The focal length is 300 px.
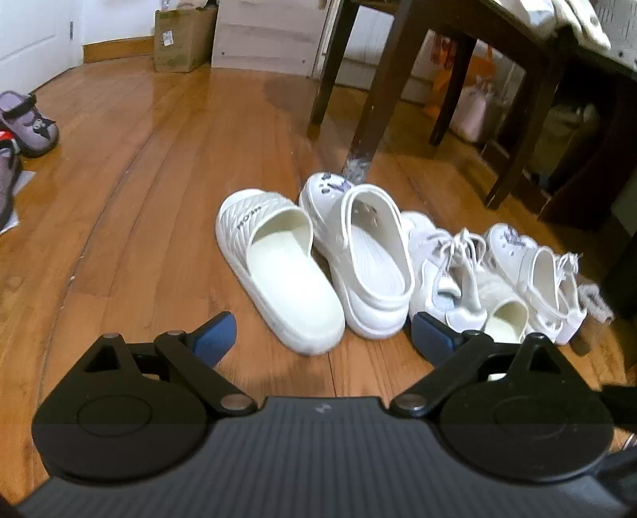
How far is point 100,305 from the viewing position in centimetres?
28.3

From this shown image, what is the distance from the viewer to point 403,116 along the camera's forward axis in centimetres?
100.4

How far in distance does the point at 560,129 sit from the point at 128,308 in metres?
1.120

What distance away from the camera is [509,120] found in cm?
84.3

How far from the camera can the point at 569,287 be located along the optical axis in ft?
1.308

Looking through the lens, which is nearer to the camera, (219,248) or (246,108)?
(219,248)

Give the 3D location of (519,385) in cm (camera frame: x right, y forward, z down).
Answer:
(5.1, 5.8, 3.5)

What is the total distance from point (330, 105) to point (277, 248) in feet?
2.352

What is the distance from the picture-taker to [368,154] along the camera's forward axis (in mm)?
464

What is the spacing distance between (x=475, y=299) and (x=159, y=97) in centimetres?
97.5

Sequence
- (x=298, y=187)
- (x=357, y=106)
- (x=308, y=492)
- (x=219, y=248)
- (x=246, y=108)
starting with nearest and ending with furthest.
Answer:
(x=308, y=492), (x=219, y=248), (x=298, y=187), (x=246, y=108), (x=357, y=106)

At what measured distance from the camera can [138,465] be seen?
3.7 centimetres

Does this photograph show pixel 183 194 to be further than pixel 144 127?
No

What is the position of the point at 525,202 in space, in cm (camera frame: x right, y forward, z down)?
(62.6, 74.6, -14.5)

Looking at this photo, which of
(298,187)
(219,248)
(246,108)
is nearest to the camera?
(219,248)

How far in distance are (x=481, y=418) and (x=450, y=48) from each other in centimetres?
96.6

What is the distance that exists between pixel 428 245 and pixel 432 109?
100.4 centimetres

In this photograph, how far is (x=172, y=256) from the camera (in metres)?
0.364

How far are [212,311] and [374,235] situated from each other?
9.36 inches

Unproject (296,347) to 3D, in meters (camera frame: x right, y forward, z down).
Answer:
(-0.027, 0.309, 0.105)

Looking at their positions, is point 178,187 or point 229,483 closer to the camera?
point 229,483

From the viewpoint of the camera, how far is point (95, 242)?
13.41 inches

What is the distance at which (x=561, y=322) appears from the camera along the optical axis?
1.083ft
